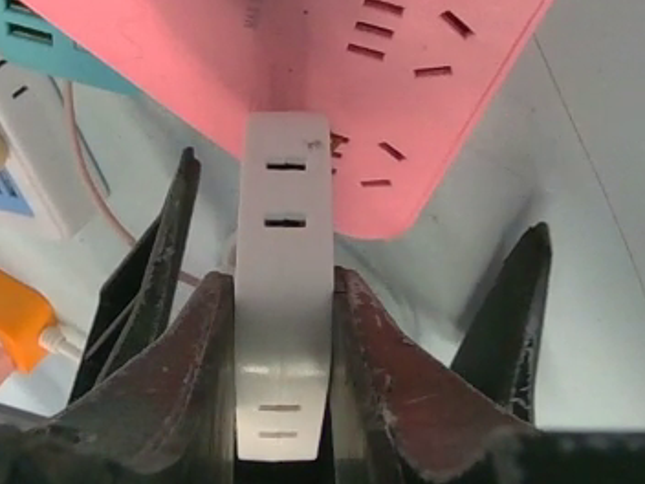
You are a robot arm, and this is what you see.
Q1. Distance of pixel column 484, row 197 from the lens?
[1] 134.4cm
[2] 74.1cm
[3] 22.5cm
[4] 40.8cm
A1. 3

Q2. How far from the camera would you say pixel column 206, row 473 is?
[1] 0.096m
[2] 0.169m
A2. 1

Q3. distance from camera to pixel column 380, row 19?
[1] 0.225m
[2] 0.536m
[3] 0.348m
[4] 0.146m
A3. 4

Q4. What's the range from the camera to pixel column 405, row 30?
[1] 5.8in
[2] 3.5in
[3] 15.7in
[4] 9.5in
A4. 1

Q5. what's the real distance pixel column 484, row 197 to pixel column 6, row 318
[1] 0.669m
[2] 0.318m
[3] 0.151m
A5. 2

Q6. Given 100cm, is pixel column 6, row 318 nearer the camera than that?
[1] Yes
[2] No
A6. 1

